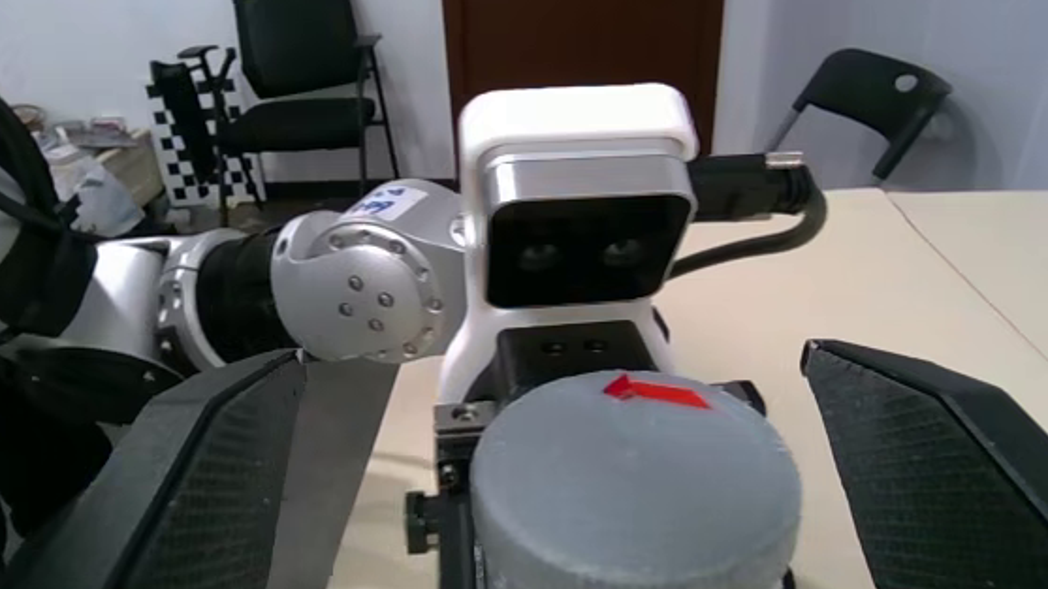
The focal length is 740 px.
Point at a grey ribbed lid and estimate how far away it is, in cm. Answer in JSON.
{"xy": [636, 512], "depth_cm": 9.2}
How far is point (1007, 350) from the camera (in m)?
0.435
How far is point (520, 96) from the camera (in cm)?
14.6
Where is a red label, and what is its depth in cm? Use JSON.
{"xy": [623, 388], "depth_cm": 12.1}
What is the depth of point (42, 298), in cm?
25.9
